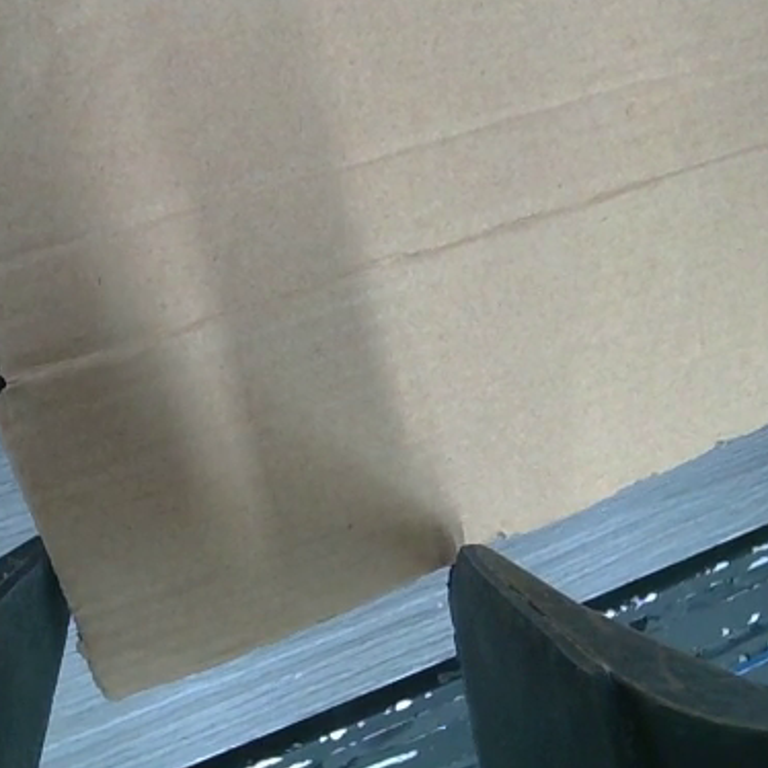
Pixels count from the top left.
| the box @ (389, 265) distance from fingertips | 0.055 metres |
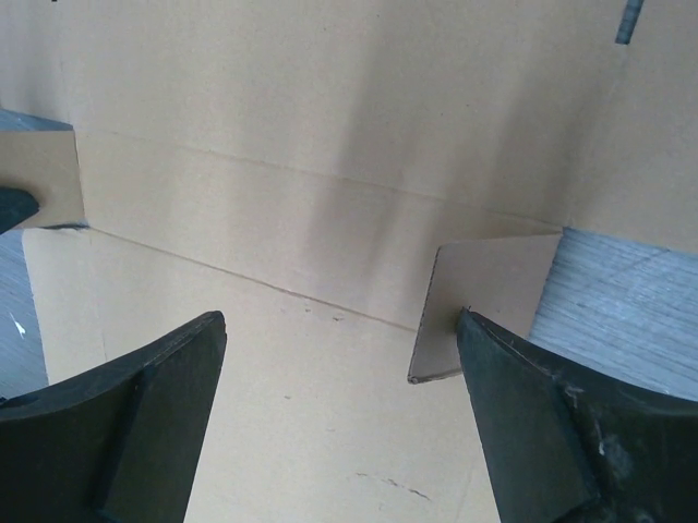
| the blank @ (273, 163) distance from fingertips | 0.086 metres |
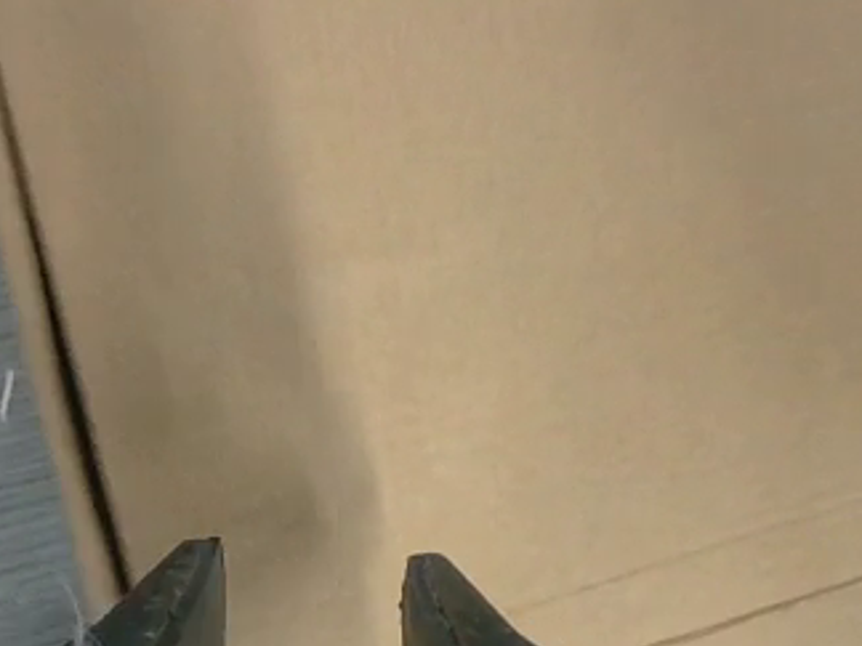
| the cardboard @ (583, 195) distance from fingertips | 0.085 metres |
